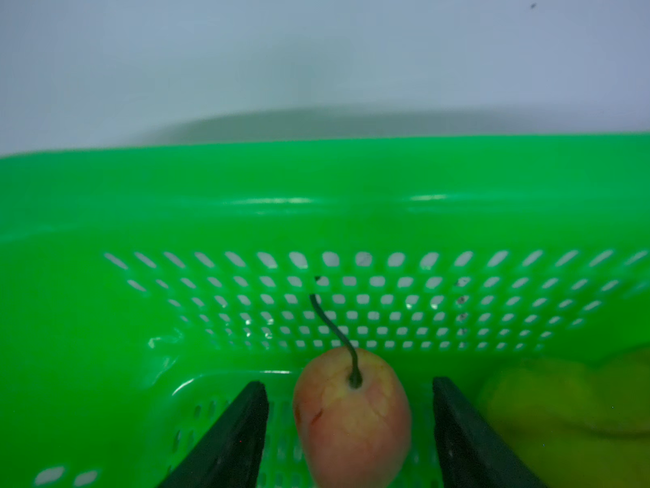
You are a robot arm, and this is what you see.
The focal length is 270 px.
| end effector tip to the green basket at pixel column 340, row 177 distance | 73 mm |
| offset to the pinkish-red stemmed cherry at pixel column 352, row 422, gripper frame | right: 3 mm; down: 0 mm; back: 9 mm |
